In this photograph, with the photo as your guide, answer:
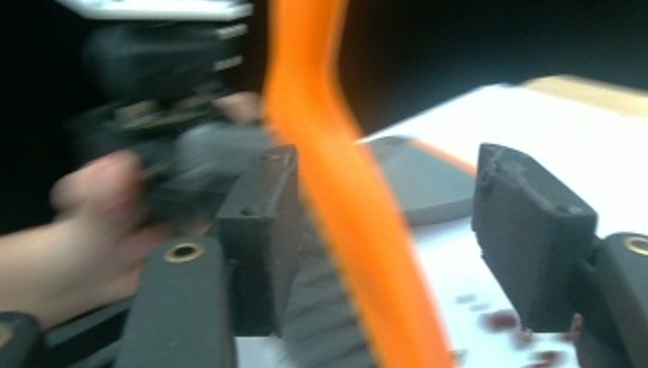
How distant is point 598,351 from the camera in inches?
2.63

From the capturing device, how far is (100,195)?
0.600 ft

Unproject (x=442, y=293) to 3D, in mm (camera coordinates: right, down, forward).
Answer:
(89, 81, 309)

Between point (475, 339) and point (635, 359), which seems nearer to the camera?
point (635, 359)

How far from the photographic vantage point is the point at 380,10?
93.8 centimetres

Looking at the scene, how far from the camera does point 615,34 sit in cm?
98.7

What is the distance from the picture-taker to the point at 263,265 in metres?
0.077

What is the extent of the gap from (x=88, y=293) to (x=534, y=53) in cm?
106.8

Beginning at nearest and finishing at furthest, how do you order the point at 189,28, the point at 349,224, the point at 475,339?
the point at 349,224, the point at 189,28, the point at 475,339

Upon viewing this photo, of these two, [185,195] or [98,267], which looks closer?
[185,195]

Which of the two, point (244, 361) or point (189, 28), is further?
point (244, 361)

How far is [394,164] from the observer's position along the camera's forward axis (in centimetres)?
48.6

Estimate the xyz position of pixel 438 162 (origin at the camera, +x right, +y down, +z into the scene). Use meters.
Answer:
(0.128, -0.024, 0.461)

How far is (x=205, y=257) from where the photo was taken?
7.1 centimetres

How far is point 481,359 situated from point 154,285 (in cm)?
24.4

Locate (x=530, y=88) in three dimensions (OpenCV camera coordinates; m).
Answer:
(0.295, -0.136, 0.581)

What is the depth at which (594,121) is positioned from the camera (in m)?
0.448

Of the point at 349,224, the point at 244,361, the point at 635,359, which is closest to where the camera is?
the point at 635,359

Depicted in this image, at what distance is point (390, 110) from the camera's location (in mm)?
1043

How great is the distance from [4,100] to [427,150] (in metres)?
0.713

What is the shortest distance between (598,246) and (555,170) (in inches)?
14.56

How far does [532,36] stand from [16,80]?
41.98 inches

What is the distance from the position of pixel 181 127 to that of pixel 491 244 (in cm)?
16.1
